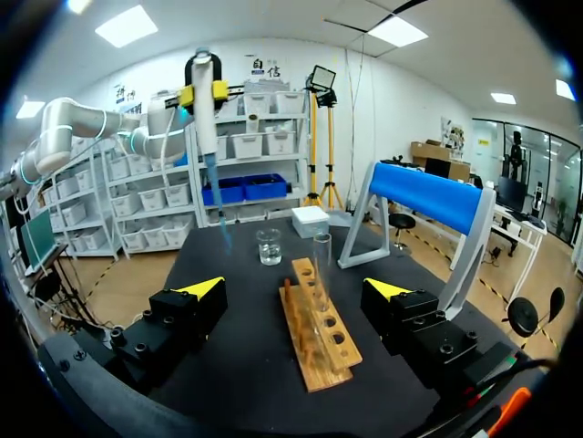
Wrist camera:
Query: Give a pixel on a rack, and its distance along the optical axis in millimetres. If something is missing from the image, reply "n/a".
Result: 320,324, 230 mm
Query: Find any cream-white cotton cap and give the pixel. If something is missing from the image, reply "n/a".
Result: n/a
